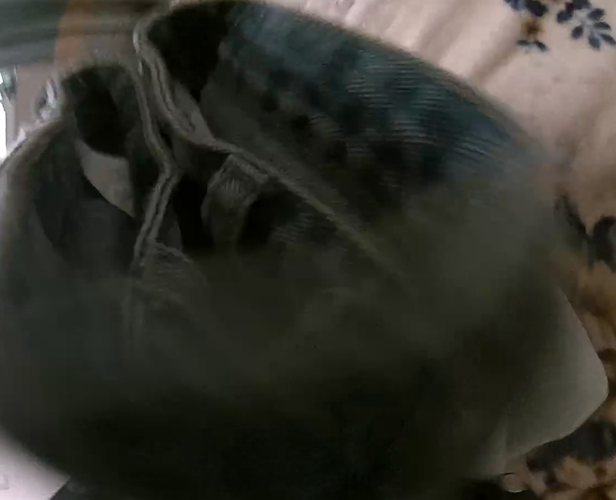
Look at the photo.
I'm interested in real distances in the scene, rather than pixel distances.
Q: Pixel (452, 38) is how far from pixel (389, 28)?
A: 4 cm
Q: How far back is pixel (389, 28) relative to pixel (536, 138), as seen by the camera?
A: 5 cm
Q: What is the depth value of pixel (511, 74)?
A: 11 cm
Q: Compute the norm of the vector from pixel (511, 74) to pixel (536, 138).
A: 3 cm
Q: Give me the depth of pixel (431, 33).
A: 13 cm
